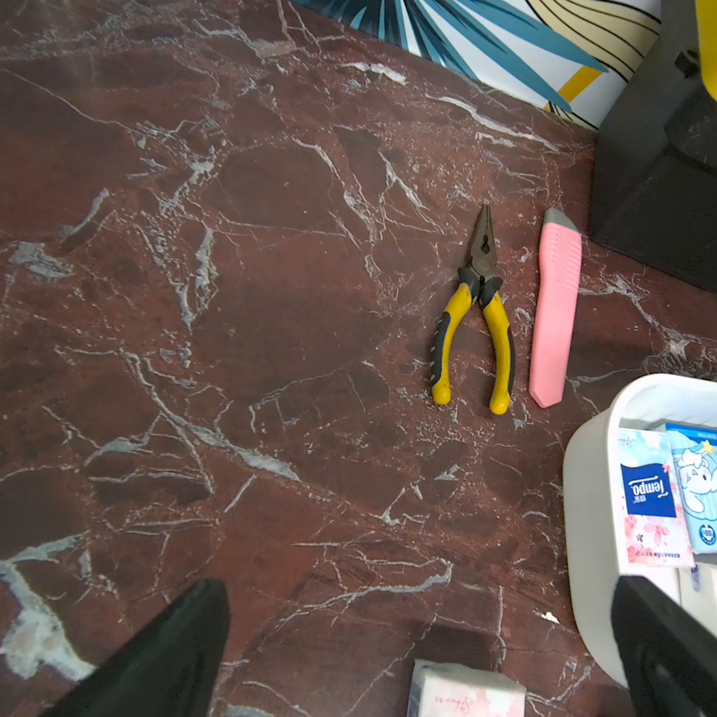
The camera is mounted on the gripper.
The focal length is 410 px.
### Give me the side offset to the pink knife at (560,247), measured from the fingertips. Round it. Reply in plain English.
Measured sideways from the fingers, the position of the pink knife at (560,247) is 0.11 m to the right.

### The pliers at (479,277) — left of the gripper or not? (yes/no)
No.

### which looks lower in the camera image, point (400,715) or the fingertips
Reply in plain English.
In the camera image, point (400,715) appears lower than the fingertips.

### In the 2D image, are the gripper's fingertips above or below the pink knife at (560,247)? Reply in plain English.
In the 2D image, the gripper's fingertips are below the pink knife at (560,247).

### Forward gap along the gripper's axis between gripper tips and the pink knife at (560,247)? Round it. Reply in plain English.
Ignoring sideways offset, the pink knife at (560,247) is ahead of the fingertips along the gripper's pointing direction by 0.26 m.

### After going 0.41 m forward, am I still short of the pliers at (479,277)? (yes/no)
No.

